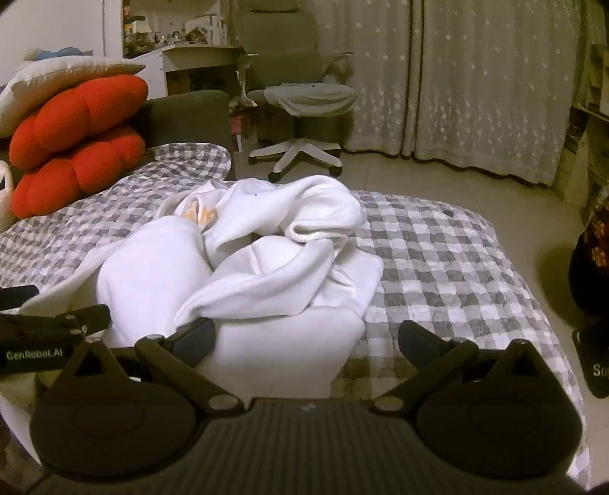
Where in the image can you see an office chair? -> x=301, y=103
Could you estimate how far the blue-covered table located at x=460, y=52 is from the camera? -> No blue-covered table in this image
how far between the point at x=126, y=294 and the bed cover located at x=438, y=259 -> 26.3 cm
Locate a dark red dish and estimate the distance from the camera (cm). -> No dark red dish visible
